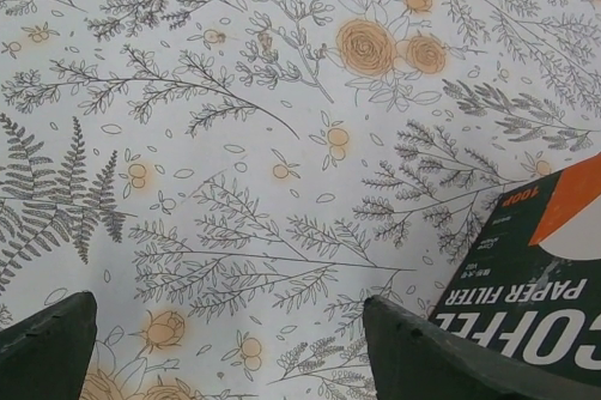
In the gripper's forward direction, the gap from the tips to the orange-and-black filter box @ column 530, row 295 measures 0.03 m.
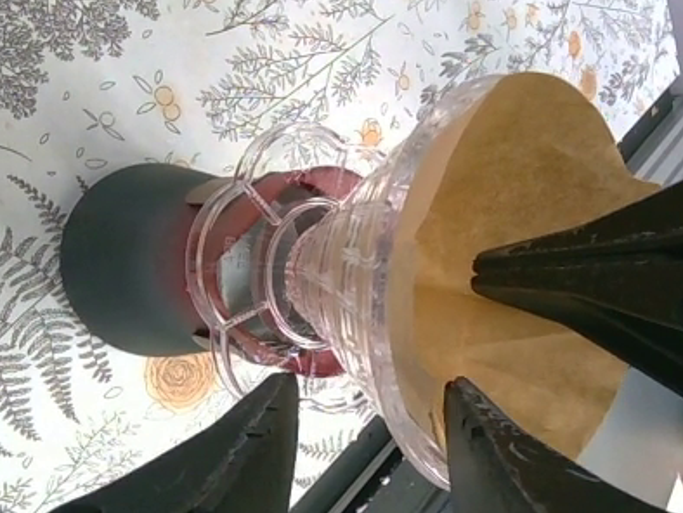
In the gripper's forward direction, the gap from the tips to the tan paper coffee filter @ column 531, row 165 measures 0.07 m.
